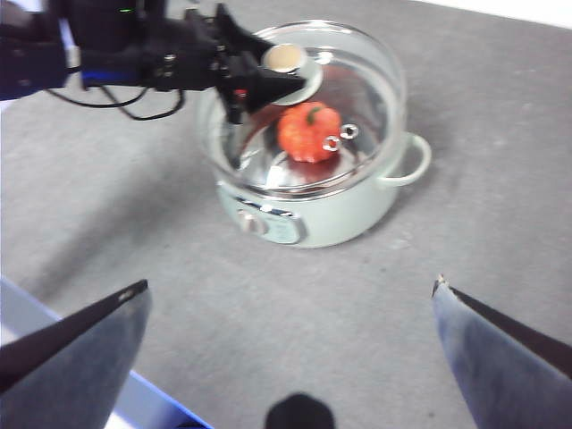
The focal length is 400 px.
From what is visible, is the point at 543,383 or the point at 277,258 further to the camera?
the point at 277,258

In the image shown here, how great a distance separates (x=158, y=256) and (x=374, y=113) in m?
0.353

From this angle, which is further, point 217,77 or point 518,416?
point 217,77

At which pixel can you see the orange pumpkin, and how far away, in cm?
(306,134), 50.6 cm

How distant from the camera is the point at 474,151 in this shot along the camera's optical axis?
22.78 inches

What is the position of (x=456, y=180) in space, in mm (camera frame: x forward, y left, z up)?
(559, -225, 45)

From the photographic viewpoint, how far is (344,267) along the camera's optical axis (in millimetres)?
519

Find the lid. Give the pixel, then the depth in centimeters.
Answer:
(357,80), 51.7 centimeters

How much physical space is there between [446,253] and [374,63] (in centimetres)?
25.4

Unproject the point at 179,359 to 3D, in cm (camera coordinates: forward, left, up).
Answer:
(49.0, 13.8, -17.8)

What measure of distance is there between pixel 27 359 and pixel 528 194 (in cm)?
58.2

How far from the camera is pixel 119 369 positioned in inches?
4.24

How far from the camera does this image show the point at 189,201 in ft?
1.996

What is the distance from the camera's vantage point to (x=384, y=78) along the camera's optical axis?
0.488 meters

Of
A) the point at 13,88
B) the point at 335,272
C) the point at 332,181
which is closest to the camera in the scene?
the point at 13,88

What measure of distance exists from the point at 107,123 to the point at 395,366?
61.4cm

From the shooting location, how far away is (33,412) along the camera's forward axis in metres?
0.076

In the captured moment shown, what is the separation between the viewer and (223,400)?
18.10 inches

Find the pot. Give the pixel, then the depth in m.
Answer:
[357, 210], 0.460 m

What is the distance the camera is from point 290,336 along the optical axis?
0.485 m
